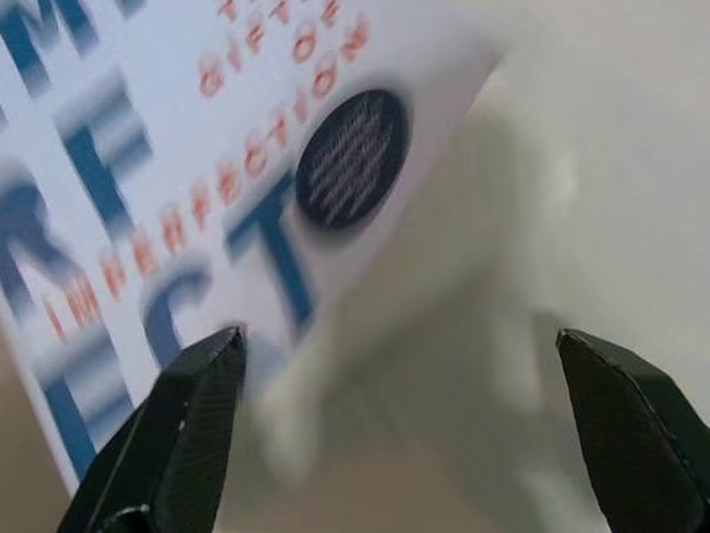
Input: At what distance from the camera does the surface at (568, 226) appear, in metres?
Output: 0.125 metres
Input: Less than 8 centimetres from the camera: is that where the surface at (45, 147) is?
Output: no
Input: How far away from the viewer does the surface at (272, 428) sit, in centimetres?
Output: 12.9 centimetres
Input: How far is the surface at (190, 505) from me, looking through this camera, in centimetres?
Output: 7.6 centimetres
